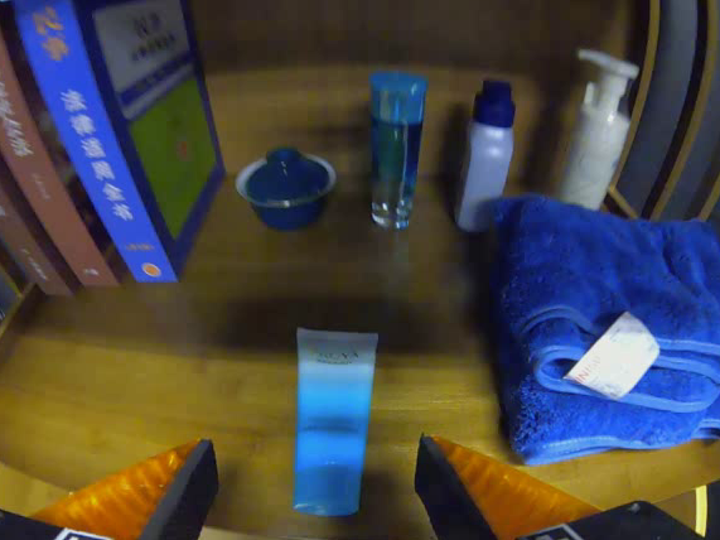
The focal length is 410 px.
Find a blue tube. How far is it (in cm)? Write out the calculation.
Pixel: (332, 420)
Edge pixels: (296, 421), (367, 426)
Size in the image = sqrt((367 - 296)^2 + (426 - 421)^2) = 71 px
True size: about 3.9 cm
Distance from the camera = focal length * true size / size in the image = 410 * 3.9 / 71 = 22.5 cm
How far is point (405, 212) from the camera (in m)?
0.33
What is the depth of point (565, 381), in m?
0.17
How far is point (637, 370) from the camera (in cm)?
15.3
